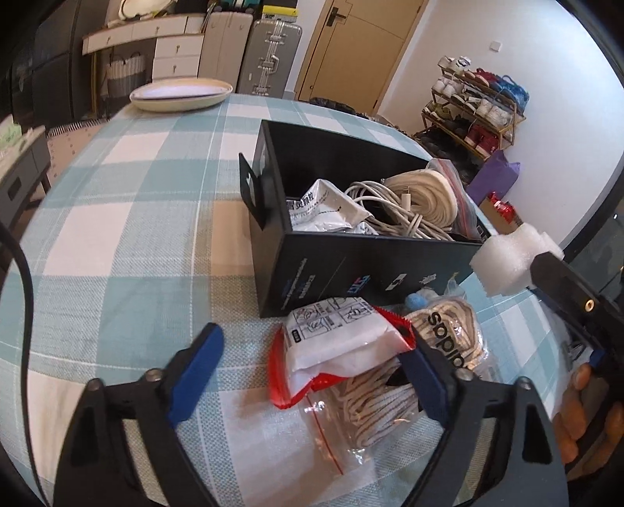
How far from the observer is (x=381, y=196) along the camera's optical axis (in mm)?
196

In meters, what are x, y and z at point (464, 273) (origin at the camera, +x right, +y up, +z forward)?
(0.127, -0.011, 0.168)

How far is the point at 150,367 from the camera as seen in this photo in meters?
0.099

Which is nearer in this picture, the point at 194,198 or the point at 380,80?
the point at 194,198

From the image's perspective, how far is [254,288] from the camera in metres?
0.152

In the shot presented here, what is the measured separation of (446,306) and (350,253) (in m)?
0.072

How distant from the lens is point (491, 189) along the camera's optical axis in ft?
3.379

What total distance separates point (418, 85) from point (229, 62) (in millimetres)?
1656

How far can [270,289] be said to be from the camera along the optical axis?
0.114m

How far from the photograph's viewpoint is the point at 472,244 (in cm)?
13.1

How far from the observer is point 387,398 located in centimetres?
10.5

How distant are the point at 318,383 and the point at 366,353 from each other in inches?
0.94

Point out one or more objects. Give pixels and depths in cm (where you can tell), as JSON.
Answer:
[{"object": "black box", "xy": [351, 269], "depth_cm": 11.7}, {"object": "red-edged zip bag", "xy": [335, 347], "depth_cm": 9.0}, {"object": "crumpled packet", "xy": [324, 211], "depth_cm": 17.5}, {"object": "shallow cream dish", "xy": [181, 94]}]

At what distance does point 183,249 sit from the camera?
152 millimetres

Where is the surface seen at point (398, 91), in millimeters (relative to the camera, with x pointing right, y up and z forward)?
(893, 1713, 1885)

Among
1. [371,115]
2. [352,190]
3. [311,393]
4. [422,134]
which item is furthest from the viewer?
[371,115]

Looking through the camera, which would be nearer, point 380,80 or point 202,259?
point 202,259

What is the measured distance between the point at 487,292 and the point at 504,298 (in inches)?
9.27
